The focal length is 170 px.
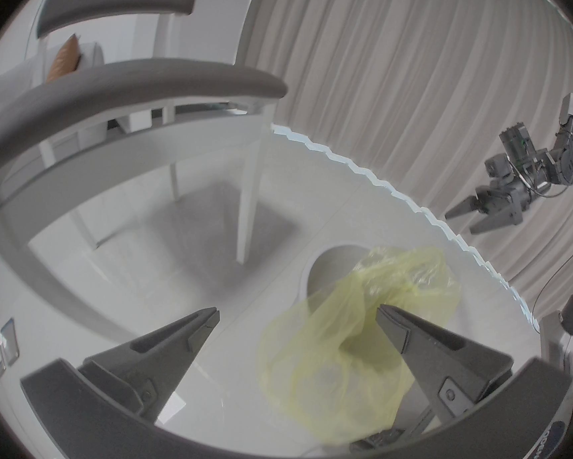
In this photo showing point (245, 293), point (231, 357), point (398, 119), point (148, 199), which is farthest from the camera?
point (398, 119)

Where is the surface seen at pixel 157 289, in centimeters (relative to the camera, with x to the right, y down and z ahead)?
(-33.6, 15.7, 37.6)

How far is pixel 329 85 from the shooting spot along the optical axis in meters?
1.091

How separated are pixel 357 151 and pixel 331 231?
0.929m

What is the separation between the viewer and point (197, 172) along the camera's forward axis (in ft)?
2.465

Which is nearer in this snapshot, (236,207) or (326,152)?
(236,207)

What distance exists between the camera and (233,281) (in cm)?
45.2

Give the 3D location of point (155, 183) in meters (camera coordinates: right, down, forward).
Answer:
(-0.573, -0.194, 0.631)

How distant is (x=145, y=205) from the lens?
1.776ft

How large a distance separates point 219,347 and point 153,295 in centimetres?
21.4

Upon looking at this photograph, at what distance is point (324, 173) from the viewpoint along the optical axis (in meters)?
1.075

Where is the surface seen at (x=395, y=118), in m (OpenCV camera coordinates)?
(0.774, -0.788, 0.951)

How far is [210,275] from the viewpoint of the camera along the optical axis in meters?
0.445

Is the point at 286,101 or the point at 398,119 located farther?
the point at 286,101

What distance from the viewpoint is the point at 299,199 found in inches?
31.05

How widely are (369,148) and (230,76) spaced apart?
1.344 metres

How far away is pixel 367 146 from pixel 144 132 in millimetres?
1425

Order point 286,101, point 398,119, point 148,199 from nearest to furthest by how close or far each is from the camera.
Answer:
point 148,199 < point 398,119 < point 286,101

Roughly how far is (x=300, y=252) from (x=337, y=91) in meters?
1.310

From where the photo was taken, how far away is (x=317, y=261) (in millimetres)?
281

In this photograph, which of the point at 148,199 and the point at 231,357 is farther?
the point at 148,199

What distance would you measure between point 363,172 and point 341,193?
537 mm

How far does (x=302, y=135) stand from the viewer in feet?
4.772
